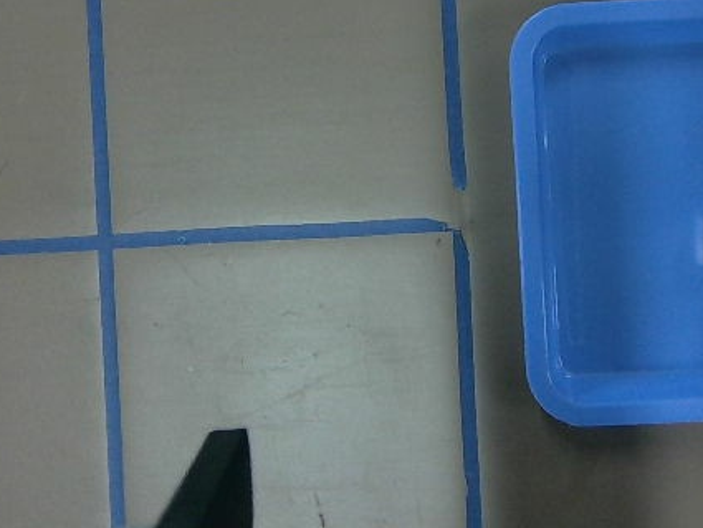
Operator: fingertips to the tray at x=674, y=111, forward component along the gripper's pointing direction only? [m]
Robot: 0.357 m.
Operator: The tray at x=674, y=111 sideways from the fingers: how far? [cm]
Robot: Right 15.0 cm.
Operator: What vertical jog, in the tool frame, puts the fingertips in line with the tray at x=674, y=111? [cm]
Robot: Up 5.2 cm.
